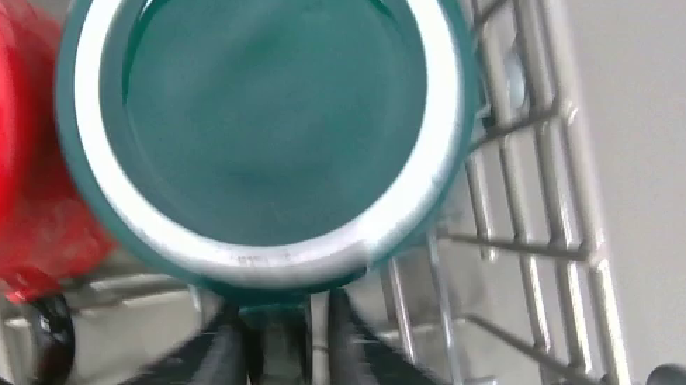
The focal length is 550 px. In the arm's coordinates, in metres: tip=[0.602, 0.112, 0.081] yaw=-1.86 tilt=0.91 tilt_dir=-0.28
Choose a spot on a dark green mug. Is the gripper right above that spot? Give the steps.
Dark green mug: pixel (267, 82)
Going straight down, the gripper lands at: (288, 301)
Offset right in the image ≈ -0.003 m
Offset up in the image ≈ 0.044 m
Image right, in the arm's axes = (cos(yaw), sin(yaw)) = (cos(-1.86), sin(-1.86)) = (-0.285, -0.958)
Image up, in the arm's axes = (-sin(yaw), cos(yaw)) = (0.958, -0.285)
Move = offset right × image right + offset up × image up = -0.003 × (-0.285, -0.958) + 0.044 × (0.958, -0.285) = (0.043, -0.010) m
Goal = tip + move = (0.602, 0.112) + (0.043, -0.010) = (0.645, 0.102) m
Distance to move = √(0.043² + (-0.010)²) = 0.044 m
Lined up (within 0.02 m)? 0.044 ≥ 0.02, so no
